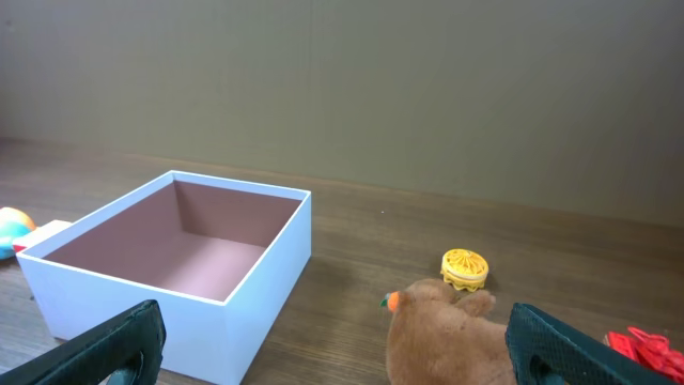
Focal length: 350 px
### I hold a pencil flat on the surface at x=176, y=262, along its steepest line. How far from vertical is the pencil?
90°.

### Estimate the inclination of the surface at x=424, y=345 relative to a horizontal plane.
41°.

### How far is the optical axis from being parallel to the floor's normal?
64°.

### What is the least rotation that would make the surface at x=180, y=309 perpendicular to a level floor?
1°.

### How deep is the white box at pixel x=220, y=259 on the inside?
9.0 centimeters.

